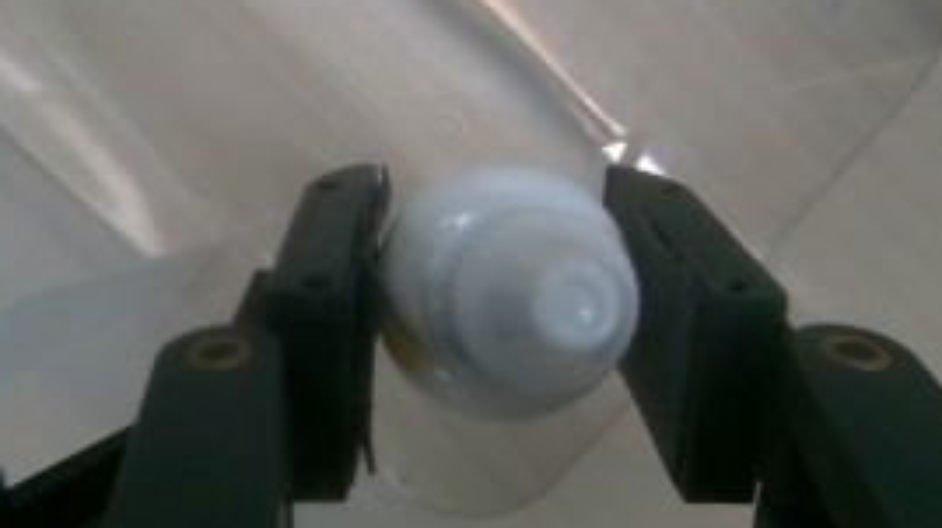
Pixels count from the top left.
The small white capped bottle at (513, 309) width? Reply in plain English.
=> Looks like 2.8 centimeters.
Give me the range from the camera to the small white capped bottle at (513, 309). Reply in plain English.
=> Estimated at 7.4 centimeters.
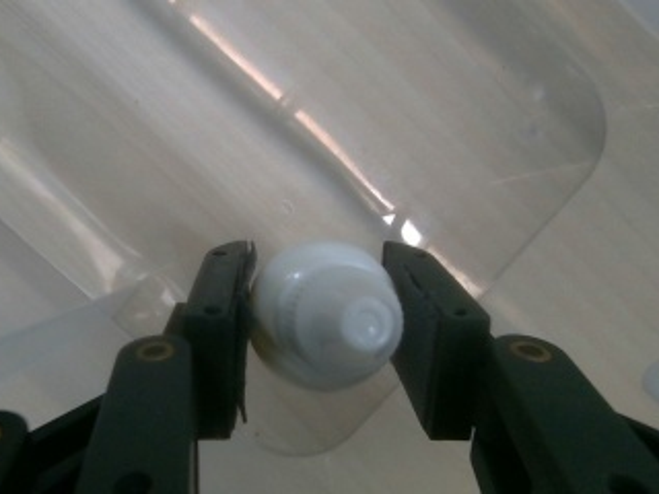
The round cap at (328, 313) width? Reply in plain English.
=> Looks like 2.8 centimeters.
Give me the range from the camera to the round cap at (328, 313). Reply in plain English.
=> Estimated at 7.3 centimeters.
